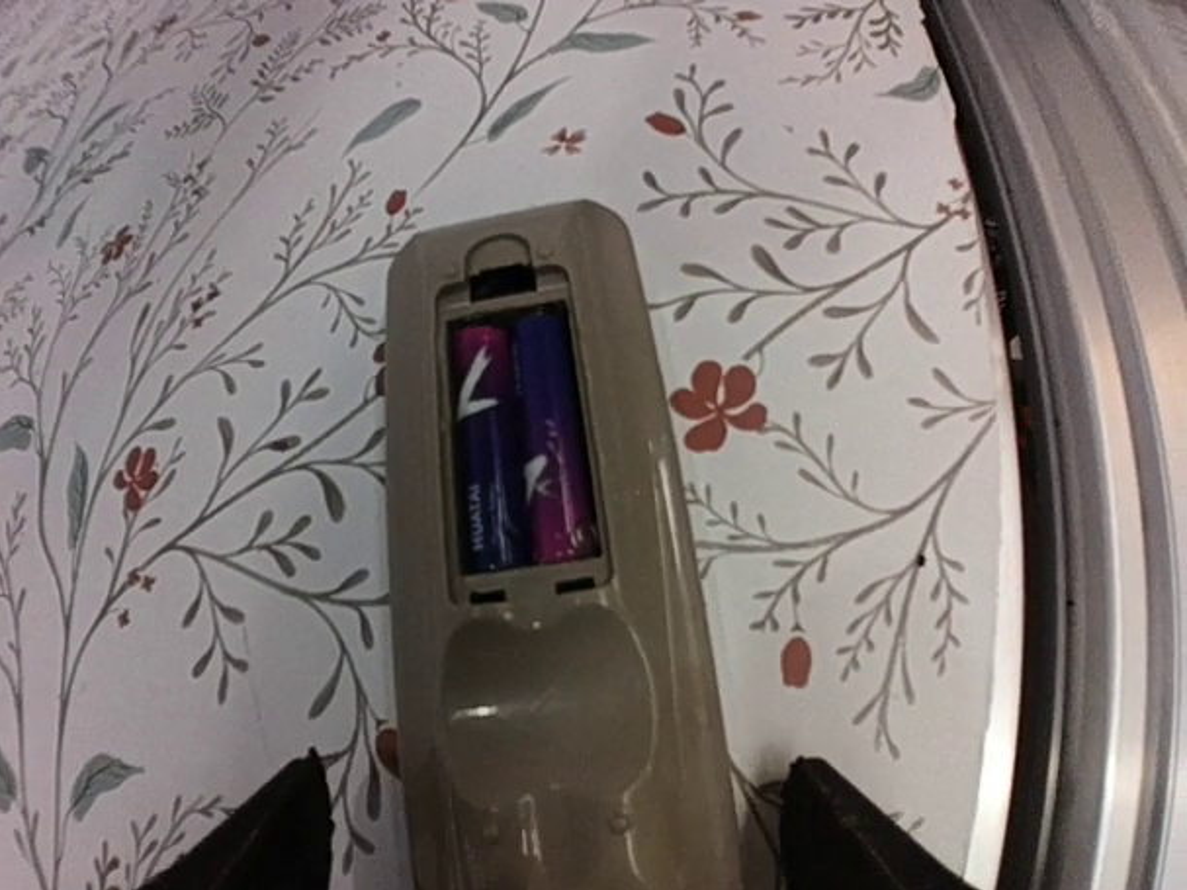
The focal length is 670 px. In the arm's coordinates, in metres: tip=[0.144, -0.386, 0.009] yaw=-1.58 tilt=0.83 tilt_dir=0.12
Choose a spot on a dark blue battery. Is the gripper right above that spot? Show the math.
Dark blue battery: at (485, 411)
Going straight down, the gripper lands at: (558, 797)
Gap right in the image: about -0.010 m
Gap up in the image: about 0.060 m
Image right, in the arm's axes = (cos(yaw), sin(yaw)) = (cos(-1.58), sin(-1.58)) = (-0.009, -1.000)
Image up, in the arm's axes = (-sin(yaw), cos(yaw)) = (1.000, -0.009)
Move = gap right * image right + gap up * image up = -0.010 * (-0.009, -1.000) + 0.060 * (1.000, -0.009) = (0.060, 0.009) m
New position = tip + move = (0.144, -0.386) + (0.060, 0.009) = (0.204, -0.377) m
Length of the move = sqrt(0.060^2 + 0.009^2) = 0.061 m
Lined up (within 0.02 m)? 0.061 >= 0.02, so no
